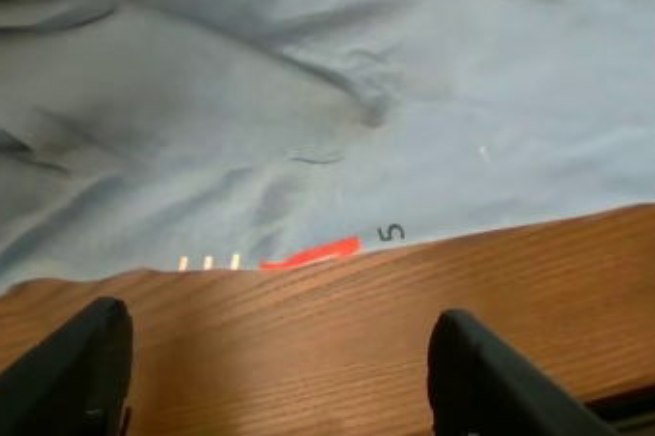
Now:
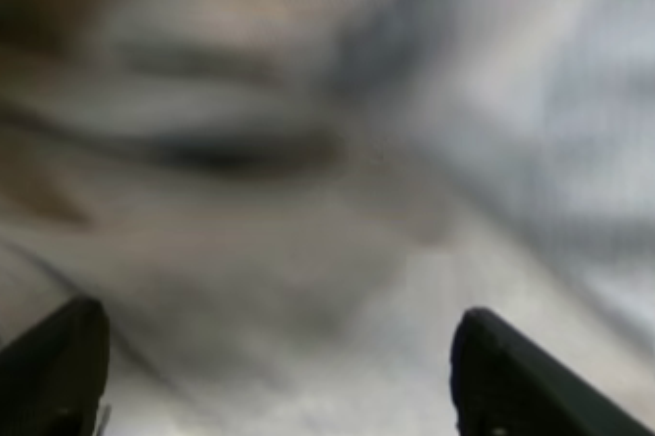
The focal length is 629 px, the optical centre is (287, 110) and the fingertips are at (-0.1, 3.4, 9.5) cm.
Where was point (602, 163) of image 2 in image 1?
out of view
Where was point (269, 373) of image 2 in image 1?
[156, 137]
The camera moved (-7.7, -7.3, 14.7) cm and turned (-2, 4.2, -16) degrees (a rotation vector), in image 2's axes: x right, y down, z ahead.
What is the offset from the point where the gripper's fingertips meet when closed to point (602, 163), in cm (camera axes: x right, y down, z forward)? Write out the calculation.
In image 1: out of view, so can't triangulate
Depth ≈ 13.0 cm
Right of the camera = (x − centre x) × depth ÷ focal length = (602 − 287) × 13.0 ÷ 629 = 6.5 cm
Down from the camera = (y − centre y) × depth ÷ focal length = (163 − 110) × 13.0 ÷ 629 = 1.1 cm
Offset = (right, down, depth) − fingertips = (6.5, 1.1, 13.0) − (-0.1, 3.4, 9.5) = (6.6, -2.3, 3.5) cm
Would closing now pinch that exact spot? no
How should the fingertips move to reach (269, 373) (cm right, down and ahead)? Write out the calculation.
In image 1: (156, 137)
Lens distortion: small
With the camera's turn undone = (156, 137) rotated by (2, -4.2, 16) degrees = (108, 71)
Disparity in y = 71 − 373 = -302 px
Pixels from centre = 71 − 110 = -39 px
Depth = (focal length × move down − pixels from centre × move ahead) ÷ disparity = (629 × (-7.3) − (-39) × 14.7) ÷ (-302) = (-4591.7 − (-573.3)) ÷ (-302) = -4018.4 ÷ (-302) = 13.3 cm
Right of the camera = (x − centre x) × depth ÷ focal length = (269 − 287) × 13.3 ÷ 629 = -0.4 cm
Down from the camera = (y − centre y) × depth ÷ focal length = (373 − 110) × 13.3 ÷ 629 = 5.6 cm
Offset = (right, down, depth) − fingertips = (-0.4, 5.6, 13.3) − (-0.1, 3.4, 9.5) = (-0.3, 2.2, 3.8) cm
Would closing now pinch that exact spot? no
